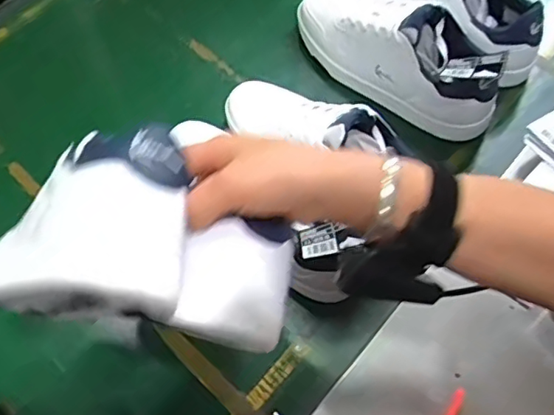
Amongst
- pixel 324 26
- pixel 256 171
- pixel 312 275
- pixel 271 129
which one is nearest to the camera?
pixel 256 171

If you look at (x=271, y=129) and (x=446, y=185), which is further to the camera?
(x=271, y=129)

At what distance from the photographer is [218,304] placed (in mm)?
355

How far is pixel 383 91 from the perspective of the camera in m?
0.75

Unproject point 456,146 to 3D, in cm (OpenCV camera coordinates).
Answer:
(23.1, -7.9, 76.3)

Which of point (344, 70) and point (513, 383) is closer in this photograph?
point (513, 383)

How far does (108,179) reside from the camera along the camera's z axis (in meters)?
0.34

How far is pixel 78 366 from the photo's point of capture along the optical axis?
0.62 metres

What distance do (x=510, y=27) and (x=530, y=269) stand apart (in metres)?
0.50

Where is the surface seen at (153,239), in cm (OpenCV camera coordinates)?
(-7.1, 1.9, 33.4)

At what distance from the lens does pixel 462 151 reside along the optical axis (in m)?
0.77

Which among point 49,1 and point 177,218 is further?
point 49,1

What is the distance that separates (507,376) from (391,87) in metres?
0.36

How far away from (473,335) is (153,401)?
1.104 ft

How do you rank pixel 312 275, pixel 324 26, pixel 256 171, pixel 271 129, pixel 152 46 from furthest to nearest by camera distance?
pixel 152 46
pixel 324 26
pixel 271 129
pixel 312 275
pixel 256 171

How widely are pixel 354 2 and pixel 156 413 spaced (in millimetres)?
556

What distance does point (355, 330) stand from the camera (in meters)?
0.63

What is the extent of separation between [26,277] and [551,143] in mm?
557

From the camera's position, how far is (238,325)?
1.177 feet

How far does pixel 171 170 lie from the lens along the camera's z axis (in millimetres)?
360

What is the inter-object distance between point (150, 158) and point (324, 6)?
1.656 ft

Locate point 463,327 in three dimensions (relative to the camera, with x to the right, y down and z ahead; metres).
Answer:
(0.194, 0.125, 0.614)

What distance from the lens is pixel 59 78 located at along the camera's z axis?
821 millimetres
